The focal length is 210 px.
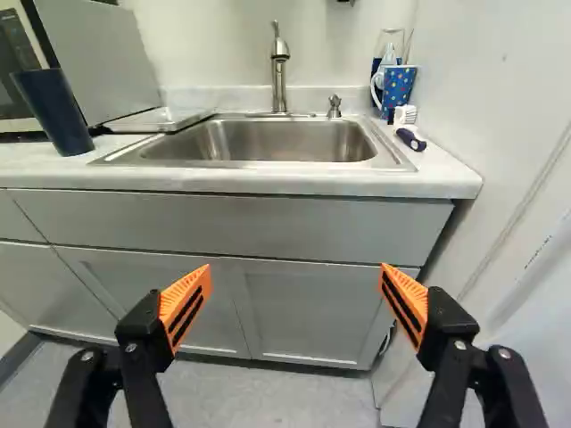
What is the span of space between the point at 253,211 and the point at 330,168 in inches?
6.45

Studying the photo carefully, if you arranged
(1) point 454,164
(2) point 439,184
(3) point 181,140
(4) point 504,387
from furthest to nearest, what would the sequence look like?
(3) point 181,140
(1) point 454,164
(2) point 439,184
(4) point 504,387

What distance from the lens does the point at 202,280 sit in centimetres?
16.4

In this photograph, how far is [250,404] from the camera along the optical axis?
0.77 metres

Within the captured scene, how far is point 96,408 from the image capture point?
0.299 ft

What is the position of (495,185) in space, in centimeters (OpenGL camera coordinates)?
(30.1, 5.6, -31.1)

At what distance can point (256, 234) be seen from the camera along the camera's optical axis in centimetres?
44.6

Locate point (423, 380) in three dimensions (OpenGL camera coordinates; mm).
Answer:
(350, -425, -564)

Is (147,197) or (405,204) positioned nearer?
(405,204)

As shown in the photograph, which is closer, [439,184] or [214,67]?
[439,184]

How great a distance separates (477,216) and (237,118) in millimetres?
763

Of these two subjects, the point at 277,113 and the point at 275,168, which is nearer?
the point at 275,168

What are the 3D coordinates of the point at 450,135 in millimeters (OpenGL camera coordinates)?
(323, 179, -434)

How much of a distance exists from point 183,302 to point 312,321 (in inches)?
21.62

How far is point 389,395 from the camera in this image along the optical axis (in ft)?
2.18

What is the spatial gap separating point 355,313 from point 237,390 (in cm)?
59.2

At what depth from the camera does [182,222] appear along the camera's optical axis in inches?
17.51

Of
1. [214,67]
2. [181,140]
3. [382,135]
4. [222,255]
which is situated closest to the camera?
[222,255]

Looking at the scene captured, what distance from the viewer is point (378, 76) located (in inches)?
26.48

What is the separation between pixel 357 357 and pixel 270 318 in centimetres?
34.3

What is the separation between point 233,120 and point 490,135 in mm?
719

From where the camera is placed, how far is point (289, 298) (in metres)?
0.57

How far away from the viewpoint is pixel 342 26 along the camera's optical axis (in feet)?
2.30
